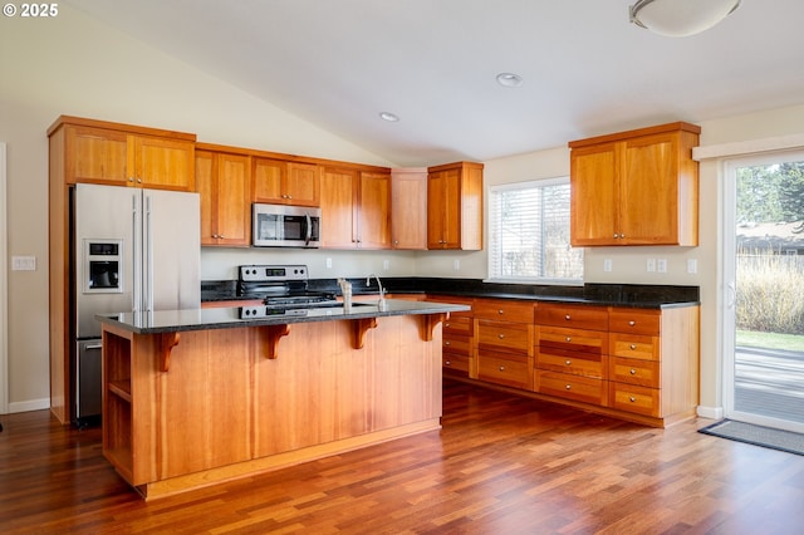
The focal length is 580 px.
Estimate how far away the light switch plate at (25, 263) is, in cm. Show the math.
Edges: (10, 263), (36, 263)
Physical size ≈ 20.3 cm
Size in the image = 36 - 10 = 26 px
Distance from the camera = focal length * physical size / size in the image = 580 * 20.3 / 26 = 452.8 cm
